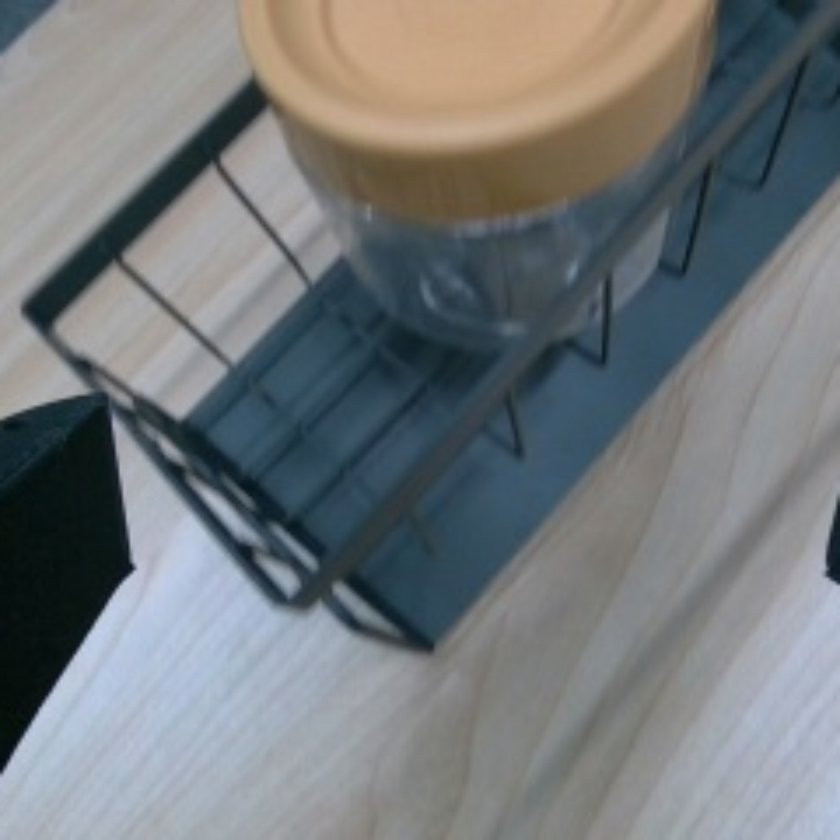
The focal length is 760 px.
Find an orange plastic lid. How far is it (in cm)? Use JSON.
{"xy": [467, 110], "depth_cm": 11.1}
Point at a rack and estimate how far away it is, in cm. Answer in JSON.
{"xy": [369, 453], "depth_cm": 22.8}
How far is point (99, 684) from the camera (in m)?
0.23
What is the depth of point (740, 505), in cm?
20.9
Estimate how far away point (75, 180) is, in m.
0.31
